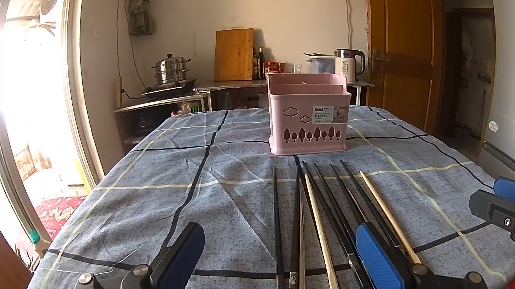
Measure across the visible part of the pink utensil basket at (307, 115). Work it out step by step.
Real size ≈ 14.5 cm
Edge pixels: (269, 115), (349, 112)
Size in the image = √((349 − 269)² + (115 − 112)²) = 80 px
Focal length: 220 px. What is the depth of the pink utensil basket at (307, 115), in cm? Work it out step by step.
Distance from the camera = focal length × real size / size in the image = 220 × 14.5 / 80 = 39.9 cm
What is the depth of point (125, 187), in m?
0.295
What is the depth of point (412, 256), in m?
0.175
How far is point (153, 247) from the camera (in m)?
0.191
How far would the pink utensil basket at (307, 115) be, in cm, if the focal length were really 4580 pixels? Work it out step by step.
Distance from the camera = focal length × real size / size in the image = 4580 × 14.5 / 80 = 830.1 cm
